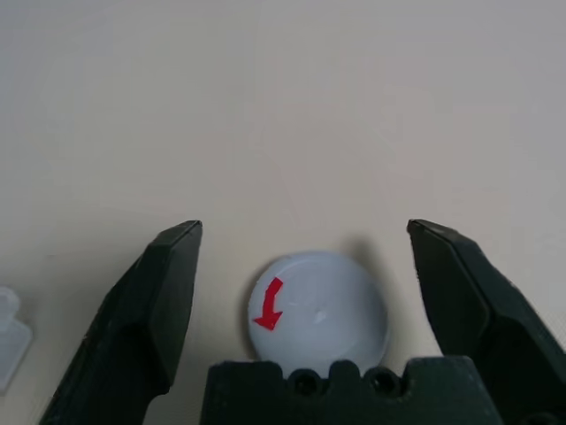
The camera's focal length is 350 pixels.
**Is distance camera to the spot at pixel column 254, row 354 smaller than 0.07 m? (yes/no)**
No.

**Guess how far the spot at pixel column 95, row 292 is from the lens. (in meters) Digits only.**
0.135

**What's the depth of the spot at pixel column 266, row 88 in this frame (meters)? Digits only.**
0.209

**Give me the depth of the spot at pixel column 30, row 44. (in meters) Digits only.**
0.254

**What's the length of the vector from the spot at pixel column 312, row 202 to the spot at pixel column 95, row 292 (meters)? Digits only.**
0.096

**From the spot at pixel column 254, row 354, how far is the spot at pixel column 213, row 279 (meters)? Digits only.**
0.033

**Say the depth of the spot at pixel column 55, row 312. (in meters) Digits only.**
0.130

